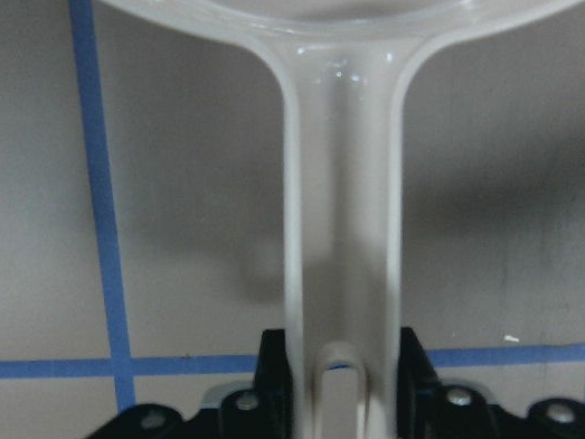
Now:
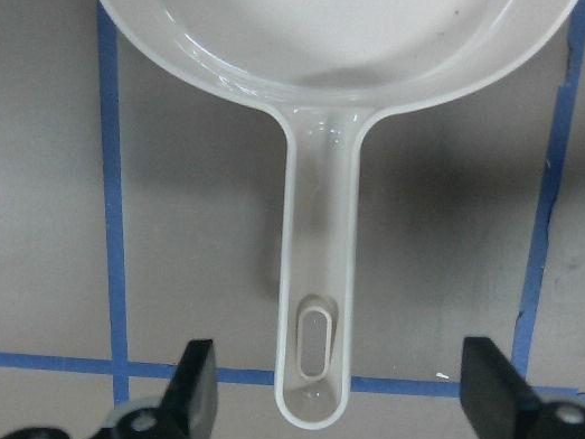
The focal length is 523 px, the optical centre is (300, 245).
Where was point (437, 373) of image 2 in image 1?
[506, 336]
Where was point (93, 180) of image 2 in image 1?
[69, 136]
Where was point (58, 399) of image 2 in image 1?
[50, 412]
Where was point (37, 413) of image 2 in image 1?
[26, 432]
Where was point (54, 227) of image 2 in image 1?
[26, 200]
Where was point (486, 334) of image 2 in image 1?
[560, 282]
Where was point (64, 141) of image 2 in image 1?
[29, 89]
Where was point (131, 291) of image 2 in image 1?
[128, 271]
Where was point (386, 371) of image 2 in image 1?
[444, 339]
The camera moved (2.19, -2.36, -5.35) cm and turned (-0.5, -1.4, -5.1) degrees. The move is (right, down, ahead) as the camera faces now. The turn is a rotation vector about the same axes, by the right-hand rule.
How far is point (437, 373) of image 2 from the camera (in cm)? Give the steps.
In image 1: (506, 336)
Lens distortion: small
Without the rotation = (506, 336) rotated by (0.5, 1.4, 5.1) degrees = (512, 351)
Parallax in x = 512 − 437 = 75 px
Pixels from centre = 512 − 300 = 212 px
Depth = (focal length × move right − pixels from centre × move ahead) ÷ parallax = (523 × 2.19 − 212 × (-5.35)) ÷ 75 = (1145.37 − (-1134.2)) ÷ 75 = 2279.57 ÷ 75 = 30.4 cm
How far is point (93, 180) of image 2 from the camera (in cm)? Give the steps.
In image 1: (69, 136)
Lens distortion: small
Without the rotation = (69, 136) rotated by (0.5, 1.4, 5.1) degrees = (94, 113)
Parallax in y = 113 − 180 = -67 px
Pixels from centre = 113 − 245 = -132 px
Depth = (focal length × move down − pixels from centre × move ahead) ÷ parallax = (523 × (-2.36) − (-132) × (-5.35)) ÷ (-67) = (-1234.28 − 706.2) ÷ (-67) = -1940.48 ÷ (-67) = 29.0 cm
